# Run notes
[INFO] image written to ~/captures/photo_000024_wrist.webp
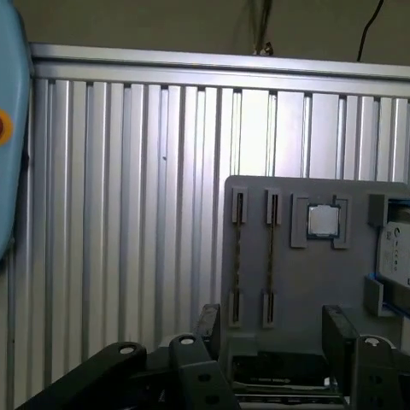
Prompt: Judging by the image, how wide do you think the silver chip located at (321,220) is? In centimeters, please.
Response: 3.3 centimeters.

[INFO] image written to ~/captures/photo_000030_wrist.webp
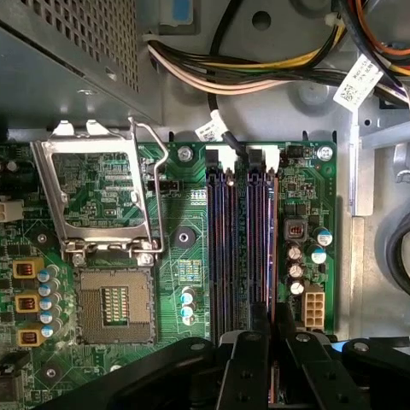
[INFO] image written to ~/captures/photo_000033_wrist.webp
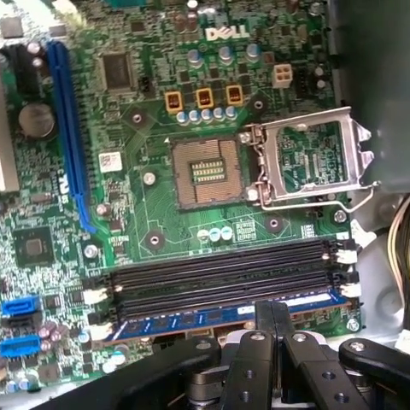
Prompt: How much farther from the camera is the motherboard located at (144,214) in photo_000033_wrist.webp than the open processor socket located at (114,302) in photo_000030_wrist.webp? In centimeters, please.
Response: 2.8 centimeters.

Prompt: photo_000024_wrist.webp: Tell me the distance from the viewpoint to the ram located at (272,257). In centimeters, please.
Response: 36.5 centimeters.

